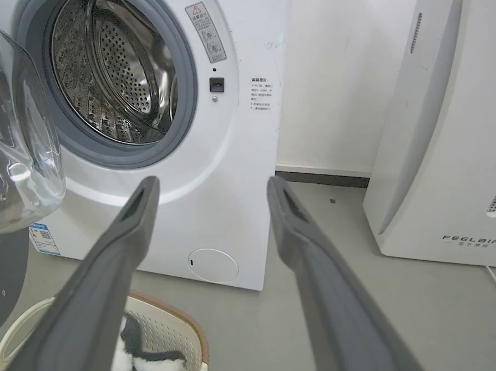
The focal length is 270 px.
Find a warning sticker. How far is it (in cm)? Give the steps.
Pixel: (198, 13)
Edges: (193, 4), (220, 60)
Apparent size = sqrt((220 - 193)**2 + (60 - 4)**2) = 62 px
True size ~ 8.1 cm
Distance from the camera = focal length * true size / apparent size = 270 * 8.1 / 62 = 35.3 cm
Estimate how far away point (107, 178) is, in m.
0.56
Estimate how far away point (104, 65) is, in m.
0.84
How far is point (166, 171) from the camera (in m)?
0.52
